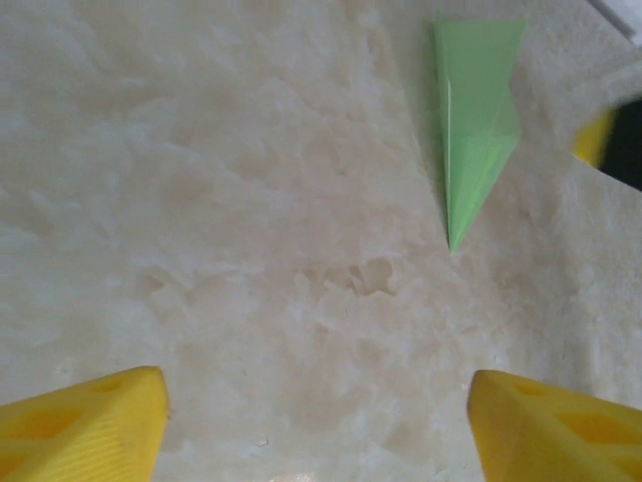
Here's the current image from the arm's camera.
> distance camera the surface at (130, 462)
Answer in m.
0.079 m
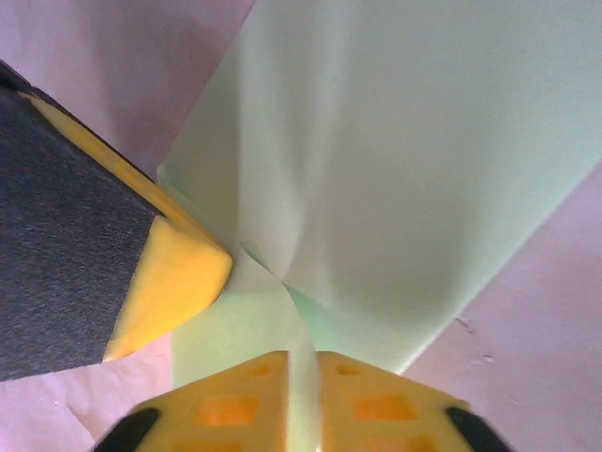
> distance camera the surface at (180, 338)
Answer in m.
0.123 m
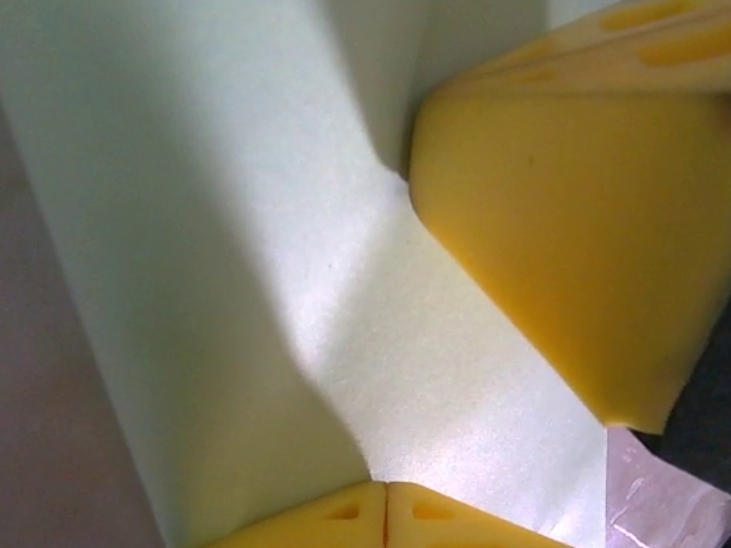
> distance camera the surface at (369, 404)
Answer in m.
0.081 m
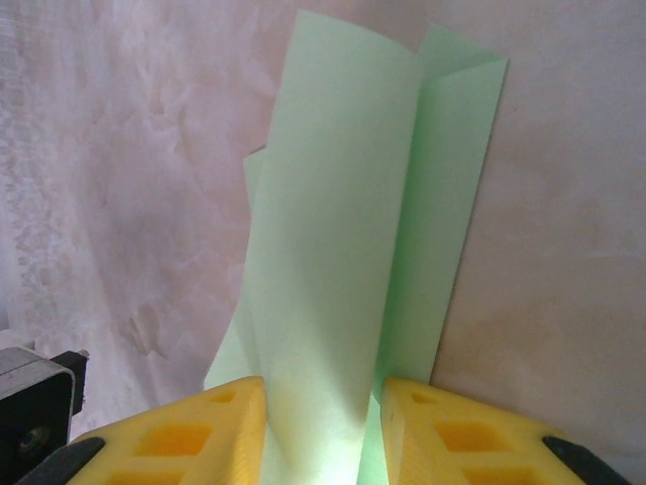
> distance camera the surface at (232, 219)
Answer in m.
0.134 m
